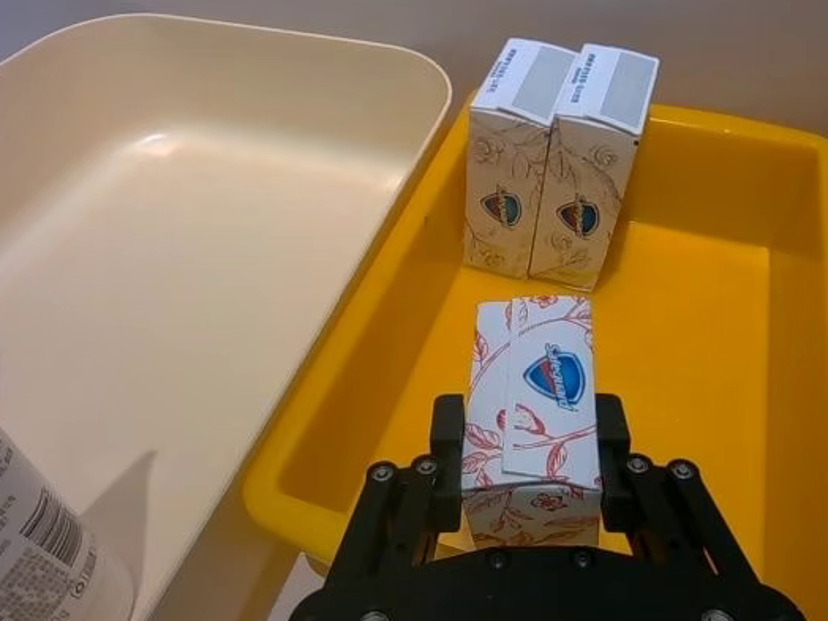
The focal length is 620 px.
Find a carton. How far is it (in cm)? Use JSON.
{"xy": [610, 82], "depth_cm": 25.9}
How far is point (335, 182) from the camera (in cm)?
37.9
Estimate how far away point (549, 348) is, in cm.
16.5
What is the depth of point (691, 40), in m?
0.288
